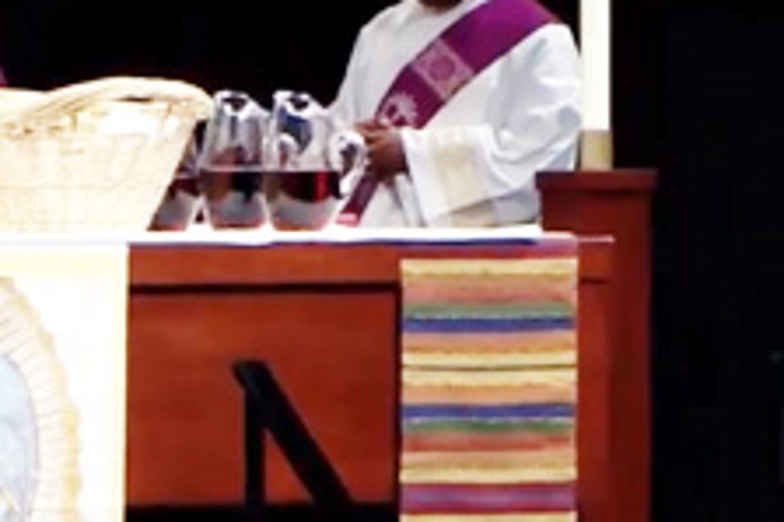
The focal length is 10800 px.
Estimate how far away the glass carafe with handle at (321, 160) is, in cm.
1701.6
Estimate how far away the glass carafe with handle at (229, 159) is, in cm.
1701.6
